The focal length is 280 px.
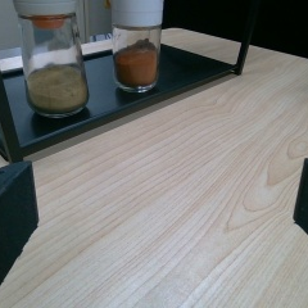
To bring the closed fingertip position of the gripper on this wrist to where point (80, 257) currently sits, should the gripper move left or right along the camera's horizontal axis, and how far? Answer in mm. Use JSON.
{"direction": "left", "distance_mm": 52}

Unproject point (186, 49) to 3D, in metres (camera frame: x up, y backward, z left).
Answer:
(0.231, -0.621, -0.071)

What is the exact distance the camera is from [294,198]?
253mm

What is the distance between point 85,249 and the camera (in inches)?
7.49

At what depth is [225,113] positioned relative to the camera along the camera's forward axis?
38.2 cm

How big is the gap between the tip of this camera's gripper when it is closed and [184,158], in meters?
0.18

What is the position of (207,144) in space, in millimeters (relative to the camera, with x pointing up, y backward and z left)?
(11, -317, -59)

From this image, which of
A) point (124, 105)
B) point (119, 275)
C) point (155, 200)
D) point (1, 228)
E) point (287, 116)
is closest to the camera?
point (1, 228)

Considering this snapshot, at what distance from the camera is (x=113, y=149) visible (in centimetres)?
29.4

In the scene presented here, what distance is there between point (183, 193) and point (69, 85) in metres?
0.17

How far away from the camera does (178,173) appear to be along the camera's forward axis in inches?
10.61

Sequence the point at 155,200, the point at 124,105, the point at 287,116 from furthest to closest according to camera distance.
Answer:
the point at 287,116, the point at 124,105, the point at 155,200

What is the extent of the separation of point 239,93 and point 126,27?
0.20 m

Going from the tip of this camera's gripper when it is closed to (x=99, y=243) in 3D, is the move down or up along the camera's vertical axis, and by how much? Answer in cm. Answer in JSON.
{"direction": "down", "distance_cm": 5.6}

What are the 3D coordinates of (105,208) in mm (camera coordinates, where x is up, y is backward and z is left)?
(-44, -224, 39)

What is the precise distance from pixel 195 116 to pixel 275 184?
0.14 m

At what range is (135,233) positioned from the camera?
20.6 cm

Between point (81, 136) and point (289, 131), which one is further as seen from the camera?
point (289, 131)

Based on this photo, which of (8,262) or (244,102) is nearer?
(8,262)

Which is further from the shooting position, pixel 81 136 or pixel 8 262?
pixel 81 136

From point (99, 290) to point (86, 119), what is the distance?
0.19m

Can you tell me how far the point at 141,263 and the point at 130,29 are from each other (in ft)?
0.92

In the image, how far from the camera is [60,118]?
320 mm

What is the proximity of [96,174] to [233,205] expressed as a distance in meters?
0.12

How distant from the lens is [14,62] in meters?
0.49

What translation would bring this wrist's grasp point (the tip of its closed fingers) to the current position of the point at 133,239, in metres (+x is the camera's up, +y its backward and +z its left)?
(-0.054, -0.088, 0.018)

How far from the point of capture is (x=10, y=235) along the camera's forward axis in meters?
0.08
